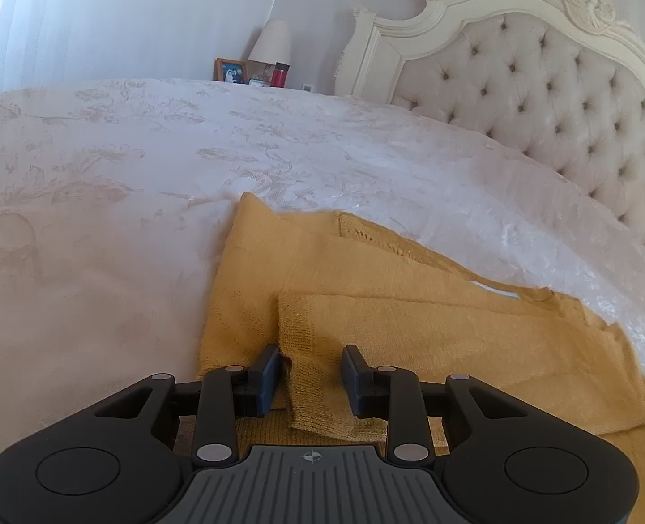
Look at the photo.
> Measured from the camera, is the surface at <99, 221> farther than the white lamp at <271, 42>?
no
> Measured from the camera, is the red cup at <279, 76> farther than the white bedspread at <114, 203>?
yes
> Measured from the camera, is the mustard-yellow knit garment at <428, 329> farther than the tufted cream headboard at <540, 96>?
no
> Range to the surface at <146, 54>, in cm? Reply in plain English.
Seen from the camera, the surface at <146, 54> lies at a depth of 92.9 centimetres.
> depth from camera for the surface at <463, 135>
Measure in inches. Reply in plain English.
The surface at <463, 135> lies at roughly 36.7 inches from the camera.
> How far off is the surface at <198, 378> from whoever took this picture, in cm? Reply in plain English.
The distance between the lens and the surface at <198, 378> is 10.6 centimetres.
